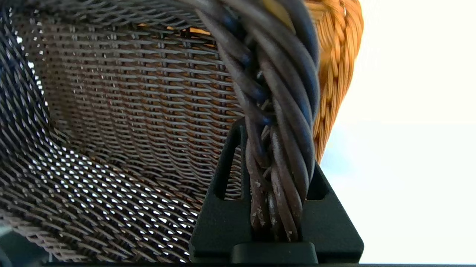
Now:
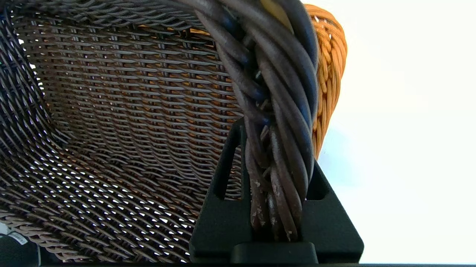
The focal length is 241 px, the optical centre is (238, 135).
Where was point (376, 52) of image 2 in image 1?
[391, 33]
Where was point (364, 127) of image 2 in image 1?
[376, 115]
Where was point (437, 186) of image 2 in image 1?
[459, 178]
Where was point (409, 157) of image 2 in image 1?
[426, 146]
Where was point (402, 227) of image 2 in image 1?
[418, 222]
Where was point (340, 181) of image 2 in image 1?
[351, 173]
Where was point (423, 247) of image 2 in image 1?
[441, 245]
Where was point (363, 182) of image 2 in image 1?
[376, 174]
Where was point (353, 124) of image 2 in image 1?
[364, 112]
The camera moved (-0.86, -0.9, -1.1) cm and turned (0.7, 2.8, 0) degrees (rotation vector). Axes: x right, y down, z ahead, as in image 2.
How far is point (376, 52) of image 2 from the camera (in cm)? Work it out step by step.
In image 1: (391, 33)
Lens distortion: small
Corrected for the turn = (391, 33) rotated by (-0.7, -2.8, 0) degrees = (374, 39)
Shift in y = 39 - 52 = -13 px
Pixels from centre = 39 - 135 = -96 px
Depth = (focal length · move down - pixels from centre · move ahead) / shift = (241 · (-0.9) - (-96) · (-1.1)) / (-13) = (-216.9 - 105.6) / (-13) = -322.5 / (-13) = 24.8 cm
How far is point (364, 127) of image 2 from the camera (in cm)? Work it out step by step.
In image 1: (376, 115)
Lens distortion: small
Corrected for the turn = (376, 115) rotated by (-0.7, -2.8, 0) degrees = (361, 118)
Shift in y = 118 - 127 = -9 px, too small to triangulate
Depth by eye ≈ 26.6 cm
